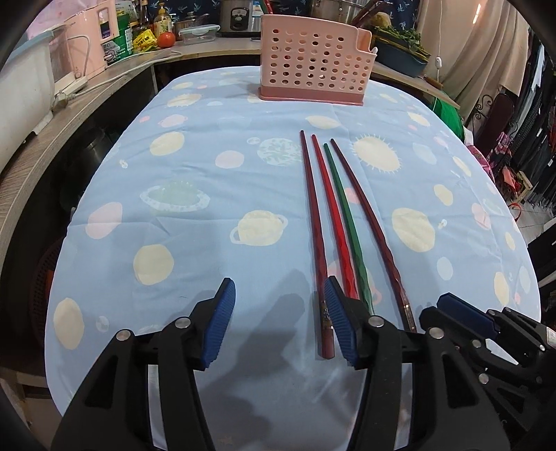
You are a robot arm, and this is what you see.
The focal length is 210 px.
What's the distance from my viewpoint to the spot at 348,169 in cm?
20.9
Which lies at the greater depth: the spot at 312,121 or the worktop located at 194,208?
spot at 312,121
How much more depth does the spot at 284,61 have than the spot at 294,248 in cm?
8.8
